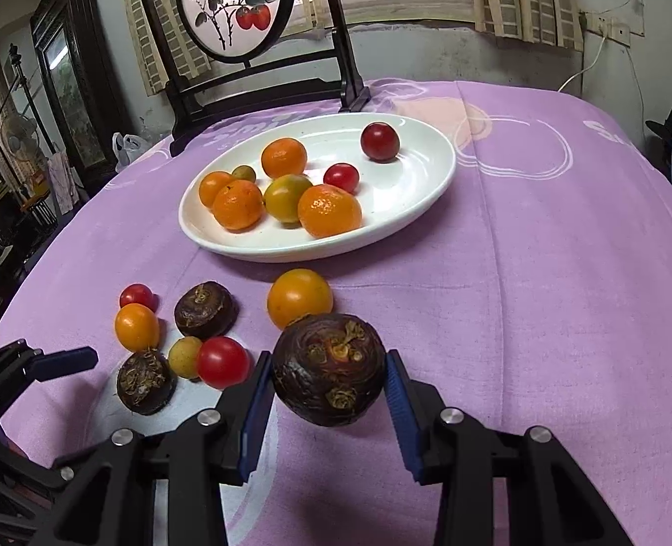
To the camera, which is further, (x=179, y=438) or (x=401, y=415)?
(x=401, y=415)

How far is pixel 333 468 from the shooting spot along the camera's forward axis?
0.12 m

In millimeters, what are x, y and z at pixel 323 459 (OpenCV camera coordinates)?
(-6, 87, 124)

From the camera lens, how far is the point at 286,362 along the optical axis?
105 mm

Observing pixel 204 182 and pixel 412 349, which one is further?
pixel 204 182

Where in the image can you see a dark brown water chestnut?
[331, 375]

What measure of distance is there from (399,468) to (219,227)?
0.754 ft

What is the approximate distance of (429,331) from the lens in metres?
0.16

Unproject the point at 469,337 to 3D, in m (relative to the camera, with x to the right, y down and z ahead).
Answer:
(0.072, 0.034, 0.152)

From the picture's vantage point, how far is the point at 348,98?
1.273 feet

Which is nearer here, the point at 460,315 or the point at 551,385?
the point at 551,385

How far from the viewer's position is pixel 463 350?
147 millimetres

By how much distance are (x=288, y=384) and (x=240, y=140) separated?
40.7 centimetres

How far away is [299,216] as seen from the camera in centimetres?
20.6

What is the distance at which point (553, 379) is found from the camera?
120mm

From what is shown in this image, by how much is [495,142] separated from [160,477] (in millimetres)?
363

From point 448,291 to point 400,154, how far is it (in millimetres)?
172

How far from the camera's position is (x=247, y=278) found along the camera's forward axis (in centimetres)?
21.7
